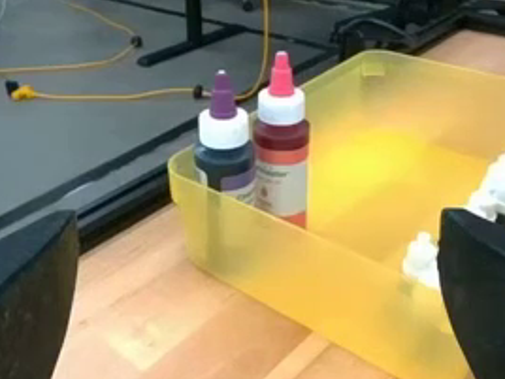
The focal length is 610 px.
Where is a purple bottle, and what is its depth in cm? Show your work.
Position in the image: (227, 148)
Opposite edges: (225, 72), (225, 193)
Size in pixels = 193 - 72 = 121 px
True size ~ 6.8 cm
Depth = focal length * true size / size in pixels = 610 * 6.8 / 121 = 34.3 cm
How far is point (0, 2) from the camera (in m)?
4.140
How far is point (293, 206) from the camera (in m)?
0.381
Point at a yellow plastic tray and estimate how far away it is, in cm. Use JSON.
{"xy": [415, 117], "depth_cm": 50.2}
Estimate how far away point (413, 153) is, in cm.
49.1
